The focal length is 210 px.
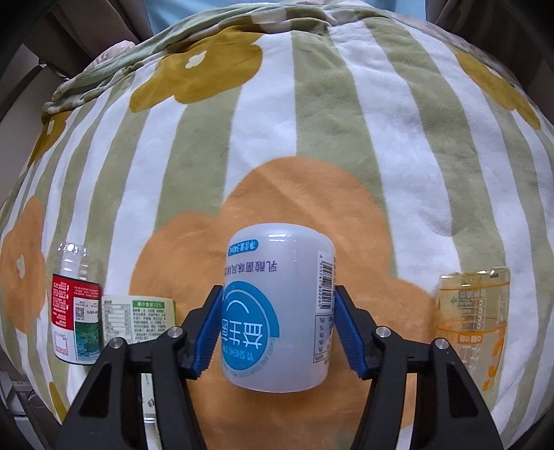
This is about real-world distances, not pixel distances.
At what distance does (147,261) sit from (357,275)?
180 millimetres

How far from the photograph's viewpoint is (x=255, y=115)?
0.195m

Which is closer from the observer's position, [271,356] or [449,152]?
[271,356]

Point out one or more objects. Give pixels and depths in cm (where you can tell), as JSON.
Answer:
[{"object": "orange see-through cup", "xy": [474, 318]}, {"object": "flowered blanket", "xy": [312, 121], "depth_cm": 18.4}, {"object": "white plastic cup", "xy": [277, 312], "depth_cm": 8.5}]

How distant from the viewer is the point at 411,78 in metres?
0.166

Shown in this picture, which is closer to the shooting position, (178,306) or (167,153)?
(178,306)

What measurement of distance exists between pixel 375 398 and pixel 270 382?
48 mm

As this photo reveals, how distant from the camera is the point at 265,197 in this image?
170 mm

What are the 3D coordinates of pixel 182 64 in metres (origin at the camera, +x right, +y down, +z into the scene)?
(-0.163, -0.297, 0.251)

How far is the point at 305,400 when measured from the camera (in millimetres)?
117

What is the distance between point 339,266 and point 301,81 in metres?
0.210

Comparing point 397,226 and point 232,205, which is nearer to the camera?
point 397,226

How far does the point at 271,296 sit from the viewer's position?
8.7 cm

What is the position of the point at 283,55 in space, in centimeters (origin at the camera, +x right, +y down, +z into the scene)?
(0.9, -24.9, 21.3)

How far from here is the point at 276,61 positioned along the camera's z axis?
21.3cm

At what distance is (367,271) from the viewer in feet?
0.454

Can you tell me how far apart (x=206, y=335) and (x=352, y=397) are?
4.51 inches

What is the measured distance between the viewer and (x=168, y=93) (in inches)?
9.15
